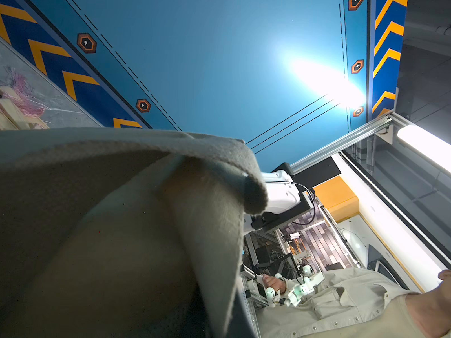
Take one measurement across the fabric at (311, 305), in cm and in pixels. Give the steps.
Actual size ≈ 61.2 cm
Edges: (257, 318), (396, 285)
Size in the image = √((396 − 257)² + (318 − 285)²) = 143 px
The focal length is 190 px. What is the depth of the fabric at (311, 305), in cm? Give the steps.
Distance = focal length × actual size / size in the image = 190 × 61.2 / 143 = 81.3 cm
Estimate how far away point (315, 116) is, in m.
0.75
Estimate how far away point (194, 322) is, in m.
0.08
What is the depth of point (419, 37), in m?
1.78
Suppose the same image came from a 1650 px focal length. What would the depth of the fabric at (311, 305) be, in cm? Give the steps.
Distance = focal length × actual size / size in the image = 1650 × 61.2 / 143 = 706.2 cm
